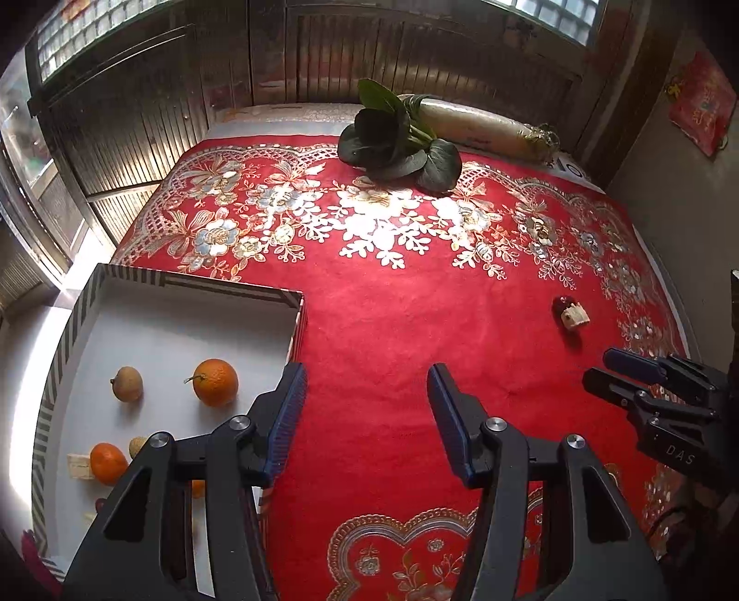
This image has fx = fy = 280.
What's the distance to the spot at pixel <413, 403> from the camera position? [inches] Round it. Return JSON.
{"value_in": 8}
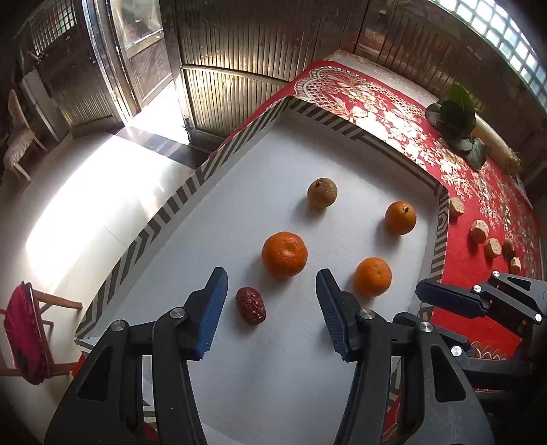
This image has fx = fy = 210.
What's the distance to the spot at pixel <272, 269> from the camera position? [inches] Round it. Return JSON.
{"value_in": 6}
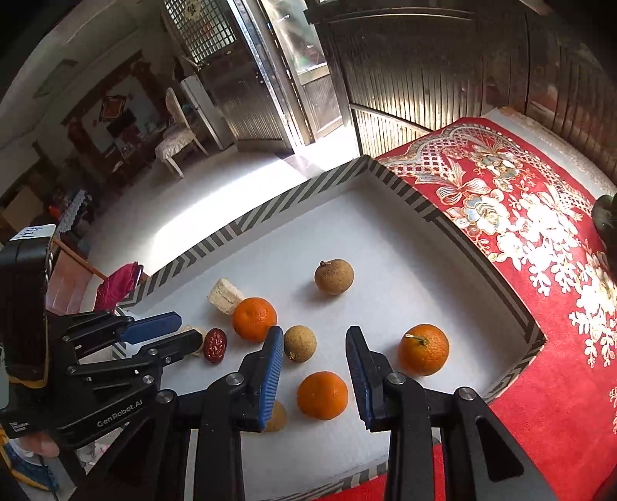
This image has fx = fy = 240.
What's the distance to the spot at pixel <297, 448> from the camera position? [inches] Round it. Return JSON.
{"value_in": 5}
